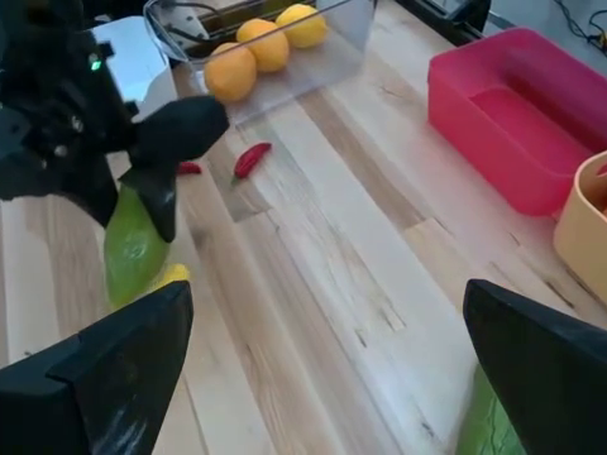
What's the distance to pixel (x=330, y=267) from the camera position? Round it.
~37 centimetres
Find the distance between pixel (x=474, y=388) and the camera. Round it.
~28 centimetres
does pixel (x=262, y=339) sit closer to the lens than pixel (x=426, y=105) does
Yes
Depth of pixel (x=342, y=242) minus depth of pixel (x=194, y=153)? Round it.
~12 centimetres
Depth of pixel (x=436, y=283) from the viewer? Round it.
~35 centimetres
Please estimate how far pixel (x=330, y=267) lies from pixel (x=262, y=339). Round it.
~9 centimetres
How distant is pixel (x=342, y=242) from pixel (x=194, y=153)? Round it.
~17 centimetres
